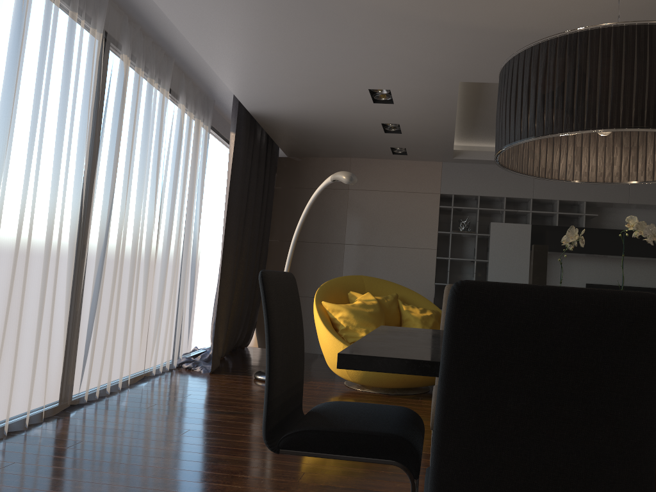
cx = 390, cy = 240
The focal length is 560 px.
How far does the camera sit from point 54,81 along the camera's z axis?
3.20 m

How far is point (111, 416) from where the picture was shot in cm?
351

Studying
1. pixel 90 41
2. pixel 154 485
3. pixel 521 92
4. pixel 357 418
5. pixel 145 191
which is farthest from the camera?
pixel 145 191

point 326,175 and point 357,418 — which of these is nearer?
point 357,418

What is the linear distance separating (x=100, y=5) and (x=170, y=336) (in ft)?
9.31

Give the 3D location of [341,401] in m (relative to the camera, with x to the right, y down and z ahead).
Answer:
(-0.19, 0.61, 2.14)

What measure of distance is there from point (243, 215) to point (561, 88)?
482 centimetres

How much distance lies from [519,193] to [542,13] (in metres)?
3.94

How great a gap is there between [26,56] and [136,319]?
7.17ft

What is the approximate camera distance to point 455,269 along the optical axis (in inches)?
287

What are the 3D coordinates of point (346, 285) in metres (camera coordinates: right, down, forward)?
(-0.42, 0.44, 5.53)

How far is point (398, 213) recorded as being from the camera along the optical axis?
7.05 m

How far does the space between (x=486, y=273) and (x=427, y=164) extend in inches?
61.4

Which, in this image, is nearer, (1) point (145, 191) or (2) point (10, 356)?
(2) point (10, 356)

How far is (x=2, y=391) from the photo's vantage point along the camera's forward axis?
292 cm

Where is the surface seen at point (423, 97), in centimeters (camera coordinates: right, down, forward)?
(28, -119, 469)

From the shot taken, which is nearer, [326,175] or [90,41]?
[90,41]

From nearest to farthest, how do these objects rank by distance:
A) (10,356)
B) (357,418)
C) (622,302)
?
(622,302), (357,418), (10,356)

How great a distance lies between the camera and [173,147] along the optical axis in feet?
16.2

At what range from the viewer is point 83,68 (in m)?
3.45

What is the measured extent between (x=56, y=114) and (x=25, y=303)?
107 cm

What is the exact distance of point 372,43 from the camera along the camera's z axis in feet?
12.1

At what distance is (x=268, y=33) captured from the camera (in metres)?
3.65
